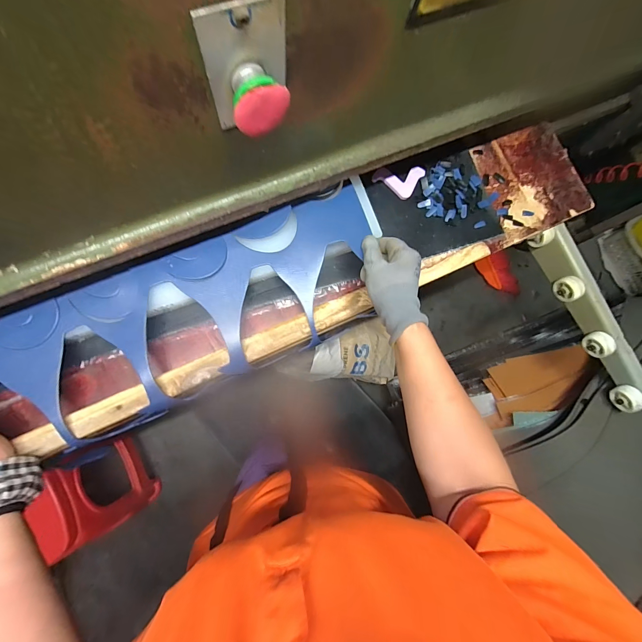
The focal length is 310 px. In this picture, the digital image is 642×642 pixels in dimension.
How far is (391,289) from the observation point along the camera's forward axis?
1.194 feet

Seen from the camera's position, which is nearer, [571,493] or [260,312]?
[260,312]

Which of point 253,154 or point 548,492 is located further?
point 548,492

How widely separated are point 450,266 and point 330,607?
0.436 metres

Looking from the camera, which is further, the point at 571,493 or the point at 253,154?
the point at 571,493

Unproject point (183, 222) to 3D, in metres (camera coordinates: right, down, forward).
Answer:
(-0.158, -0.113, 0.357)

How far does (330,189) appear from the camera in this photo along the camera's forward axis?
44.3 cm

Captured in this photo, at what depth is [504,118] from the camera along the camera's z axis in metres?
0.439

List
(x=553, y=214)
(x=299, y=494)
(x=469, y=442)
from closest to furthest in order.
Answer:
(x=469, y=442) < (x=299, y=494) < (x=553, y=214)

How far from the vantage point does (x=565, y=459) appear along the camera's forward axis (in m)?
0.549

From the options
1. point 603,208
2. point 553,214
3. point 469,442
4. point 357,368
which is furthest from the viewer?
point 603,208

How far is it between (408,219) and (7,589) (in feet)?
2.052

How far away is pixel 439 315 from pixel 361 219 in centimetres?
117.0

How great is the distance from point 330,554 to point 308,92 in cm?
38.2

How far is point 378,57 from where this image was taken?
0.276 m

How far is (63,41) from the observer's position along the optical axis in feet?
0.564

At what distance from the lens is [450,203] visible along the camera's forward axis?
1.616ft

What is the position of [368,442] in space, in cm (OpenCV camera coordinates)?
(17.9, 46.1, 118.2)

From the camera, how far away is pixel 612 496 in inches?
21.65

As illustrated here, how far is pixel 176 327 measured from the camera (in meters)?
0.439

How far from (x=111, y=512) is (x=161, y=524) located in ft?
0.894

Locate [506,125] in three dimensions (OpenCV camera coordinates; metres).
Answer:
(0.309, -0.324, 0.518)

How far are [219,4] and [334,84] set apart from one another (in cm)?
12.3
